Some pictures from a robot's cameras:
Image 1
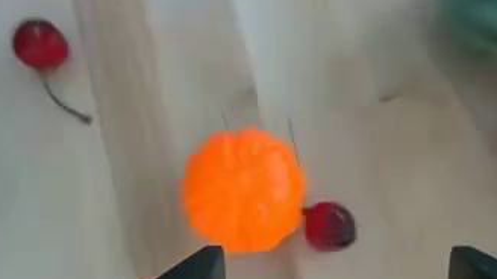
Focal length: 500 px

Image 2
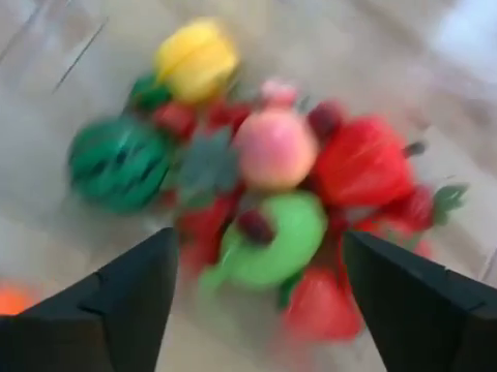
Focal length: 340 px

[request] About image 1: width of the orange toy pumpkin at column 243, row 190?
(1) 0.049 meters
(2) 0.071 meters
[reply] 1
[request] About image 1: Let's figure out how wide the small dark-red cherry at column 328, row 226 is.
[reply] 0.022 meters
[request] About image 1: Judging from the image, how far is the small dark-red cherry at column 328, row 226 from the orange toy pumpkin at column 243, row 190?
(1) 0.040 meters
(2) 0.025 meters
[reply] 1
